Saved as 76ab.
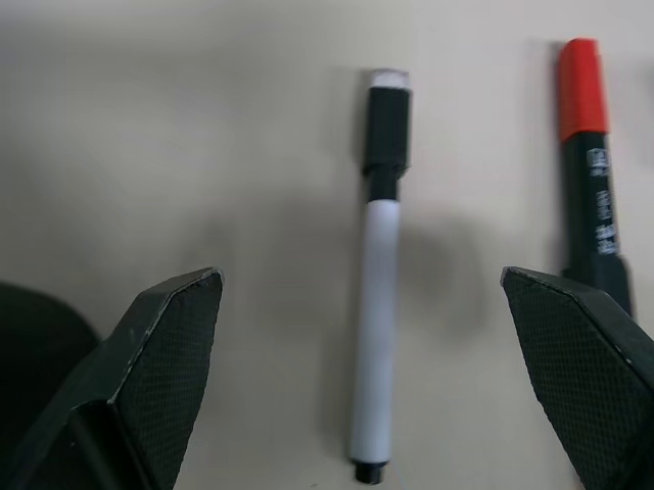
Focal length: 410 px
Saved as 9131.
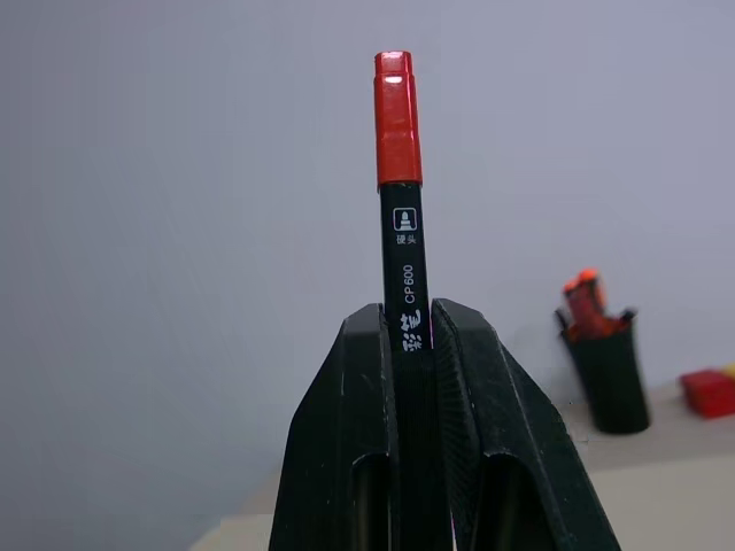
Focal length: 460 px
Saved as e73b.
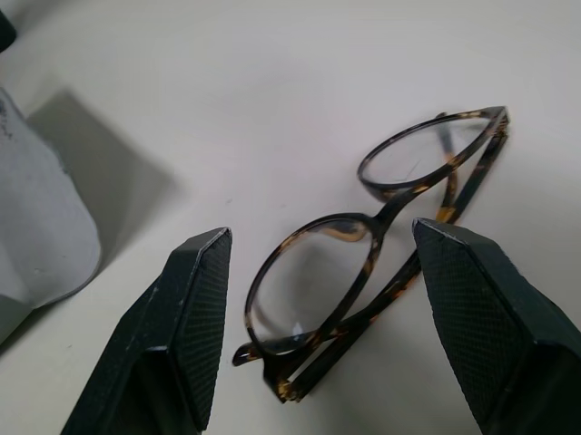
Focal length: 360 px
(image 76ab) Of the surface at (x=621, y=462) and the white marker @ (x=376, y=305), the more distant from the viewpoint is the white marker @ (x=376, y=305).
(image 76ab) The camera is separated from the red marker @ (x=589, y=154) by 12.2 centimetres.
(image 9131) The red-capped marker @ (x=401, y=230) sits 10.3 centimetres from the camera.
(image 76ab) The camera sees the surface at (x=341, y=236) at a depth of 12.1 centimetres.
